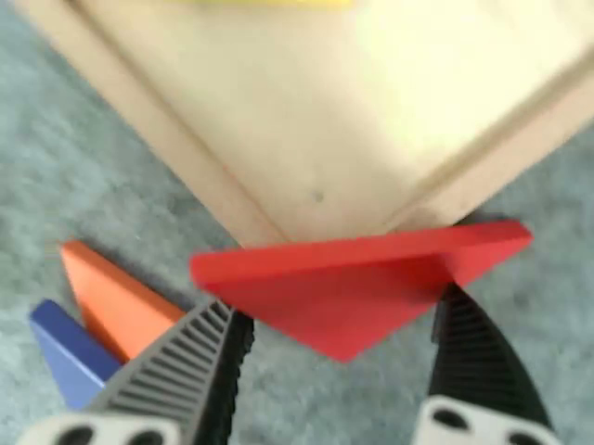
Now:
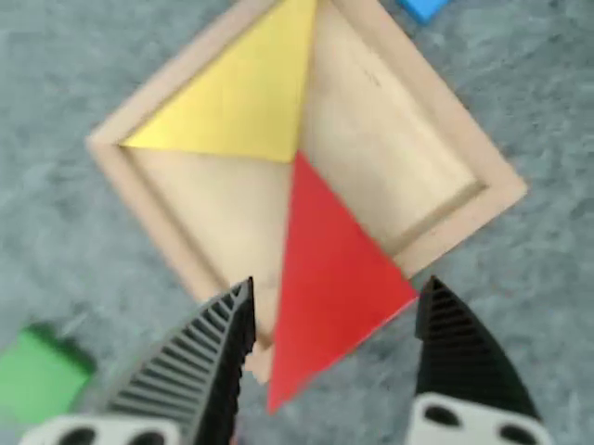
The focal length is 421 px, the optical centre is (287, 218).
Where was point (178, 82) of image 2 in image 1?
out of view
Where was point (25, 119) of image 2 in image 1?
out of view
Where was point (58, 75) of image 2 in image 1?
out of view
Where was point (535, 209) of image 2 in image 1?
out of view
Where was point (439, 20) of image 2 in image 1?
out of view
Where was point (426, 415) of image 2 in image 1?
on the gripper
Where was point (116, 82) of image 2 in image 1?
out of view
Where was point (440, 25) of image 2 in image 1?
out of view
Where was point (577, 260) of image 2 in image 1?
out of view
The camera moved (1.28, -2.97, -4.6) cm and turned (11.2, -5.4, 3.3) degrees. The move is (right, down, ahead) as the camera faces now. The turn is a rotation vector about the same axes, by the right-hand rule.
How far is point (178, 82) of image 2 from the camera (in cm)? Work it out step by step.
Match in image 1: out of view, so can't triangulate
Depth by eye ≈ 16.6 cm
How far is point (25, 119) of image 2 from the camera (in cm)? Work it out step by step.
Match in image 1: out of view, so can't triangulate
Depth by eye ≈ 18.5 cm
